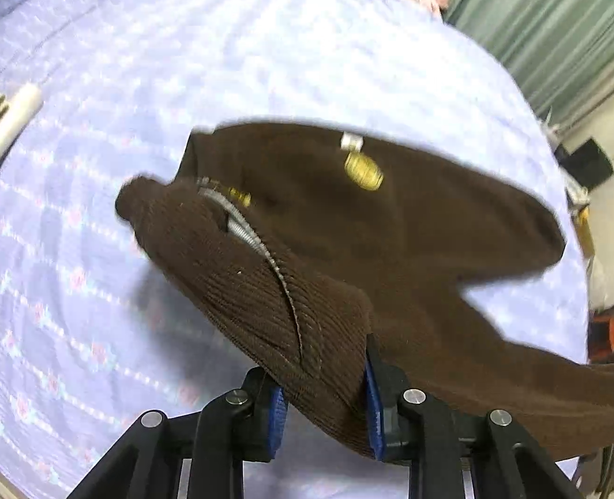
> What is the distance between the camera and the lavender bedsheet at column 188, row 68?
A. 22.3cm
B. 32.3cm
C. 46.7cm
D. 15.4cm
B.
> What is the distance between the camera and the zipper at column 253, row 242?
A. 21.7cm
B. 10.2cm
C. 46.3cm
B.
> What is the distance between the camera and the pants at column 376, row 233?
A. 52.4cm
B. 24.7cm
B.
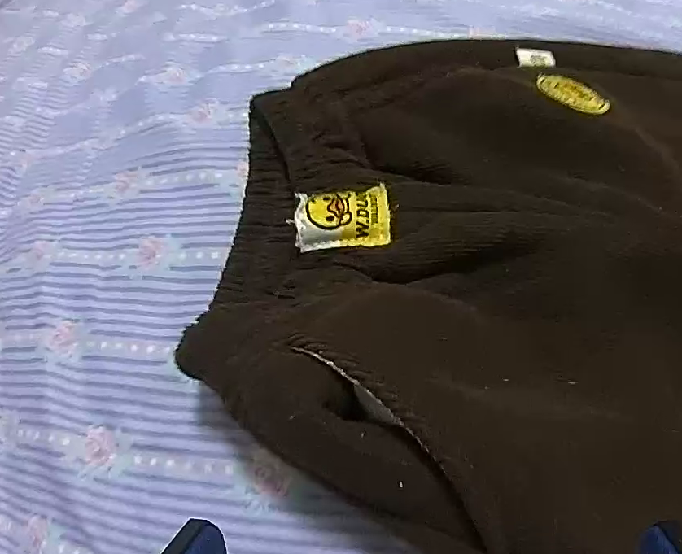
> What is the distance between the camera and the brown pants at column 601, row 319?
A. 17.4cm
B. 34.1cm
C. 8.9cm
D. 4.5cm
A.
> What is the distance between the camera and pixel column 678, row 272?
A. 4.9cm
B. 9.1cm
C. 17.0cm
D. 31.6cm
C.
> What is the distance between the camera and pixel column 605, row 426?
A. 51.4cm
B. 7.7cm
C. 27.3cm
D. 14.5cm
D.
